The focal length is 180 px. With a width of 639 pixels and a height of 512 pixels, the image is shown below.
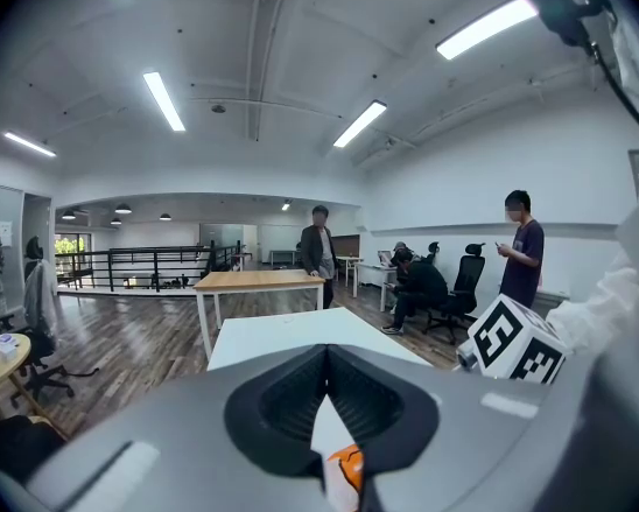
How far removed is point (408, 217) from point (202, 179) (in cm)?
374.4

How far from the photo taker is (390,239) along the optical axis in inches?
132.38

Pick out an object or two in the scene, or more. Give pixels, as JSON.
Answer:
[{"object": "pack", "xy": [351, 469]}]

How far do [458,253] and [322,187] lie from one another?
2.73m

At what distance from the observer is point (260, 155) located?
3038mm

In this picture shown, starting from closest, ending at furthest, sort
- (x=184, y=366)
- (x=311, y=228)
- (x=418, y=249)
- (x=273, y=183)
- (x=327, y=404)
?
1. (x=327, y=404)
2. (x=184, y=366)
3. (x=311, y=228)
4. (x=418, y=249)
5. (x=273, y=183)

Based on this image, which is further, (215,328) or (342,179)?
(342,179)

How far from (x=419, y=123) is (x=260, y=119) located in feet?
8.31

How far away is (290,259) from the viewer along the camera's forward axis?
4698mm

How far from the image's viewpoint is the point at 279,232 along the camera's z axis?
181.87 inches

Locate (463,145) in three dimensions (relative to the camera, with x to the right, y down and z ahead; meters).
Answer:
(1.982, -1.557, 1.783)

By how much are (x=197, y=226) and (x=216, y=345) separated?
536.3 centimetres

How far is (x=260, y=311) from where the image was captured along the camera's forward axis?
7.804 feet

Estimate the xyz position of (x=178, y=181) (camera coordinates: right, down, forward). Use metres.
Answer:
(-2.532, -1.352, 2.564)

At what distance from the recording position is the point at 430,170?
2.33 meters

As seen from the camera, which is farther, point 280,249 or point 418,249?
point 280,249

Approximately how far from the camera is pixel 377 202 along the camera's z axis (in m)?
3.55

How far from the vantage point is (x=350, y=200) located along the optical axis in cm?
369.4
